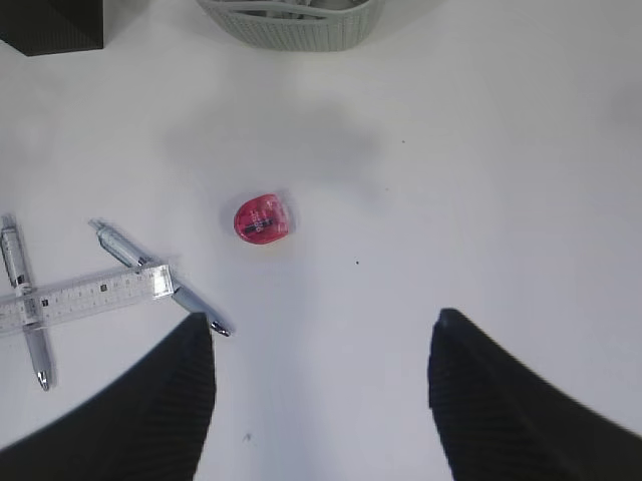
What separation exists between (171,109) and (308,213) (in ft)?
0.492

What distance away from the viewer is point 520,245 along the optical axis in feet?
1.287

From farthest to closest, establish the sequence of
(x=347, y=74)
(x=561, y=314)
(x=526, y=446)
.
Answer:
(x=347, y=74) > (x=561, y=314) > (x=526, y=446)

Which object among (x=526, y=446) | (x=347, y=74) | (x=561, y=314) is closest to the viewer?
(x=526, y=446)

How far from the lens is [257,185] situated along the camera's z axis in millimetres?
413

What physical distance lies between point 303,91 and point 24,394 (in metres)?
0.342

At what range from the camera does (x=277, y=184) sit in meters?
0.412

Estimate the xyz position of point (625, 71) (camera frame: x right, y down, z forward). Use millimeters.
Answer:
(243, -120, 399)

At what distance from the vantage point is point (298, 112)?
1.367 ft

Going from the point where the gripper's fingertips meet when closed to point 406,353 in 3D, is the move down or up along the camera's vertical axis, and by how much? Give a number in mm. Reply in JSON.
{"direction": "down", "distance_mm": 79}

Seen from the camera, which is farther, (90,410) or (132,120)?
(132,120)

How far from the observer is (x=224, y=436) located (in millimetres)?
396

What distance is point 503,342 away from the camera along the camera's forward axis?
387mm

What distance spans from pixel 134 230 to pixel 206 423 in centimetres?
33.4

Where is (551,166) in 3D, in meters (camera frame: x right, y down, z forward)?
(0.183, -0.043, 0.396)

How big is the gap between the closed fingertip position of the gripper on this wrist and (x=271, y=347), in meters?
0.292

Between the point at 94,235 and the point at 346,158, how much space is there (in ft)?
0.729

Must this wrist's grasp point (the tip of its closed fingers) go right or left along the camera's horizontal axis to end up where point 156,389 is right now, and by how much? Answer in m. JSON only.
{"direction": "left", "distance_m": 0.027}

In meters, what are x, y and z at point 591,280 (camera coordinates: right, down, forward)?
(0.209, 0.046, 0.386)

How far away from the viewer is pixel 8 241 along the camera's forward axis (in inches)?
16.38

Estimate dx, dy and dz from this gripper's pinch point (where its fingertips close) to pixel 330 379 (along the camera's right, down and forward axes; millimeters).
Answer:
(7, 101, 273)

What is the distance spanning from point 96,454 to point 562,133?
0.412m

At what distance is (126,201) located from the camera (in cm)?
42.0

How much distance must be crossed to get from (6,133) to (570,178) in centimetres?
47.7

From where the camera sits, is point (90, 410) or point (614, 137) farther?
point (614, 137)

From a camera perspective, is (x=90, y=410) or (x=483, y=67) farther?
(x=483, y=67)

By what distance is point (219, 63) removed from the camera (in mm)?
426
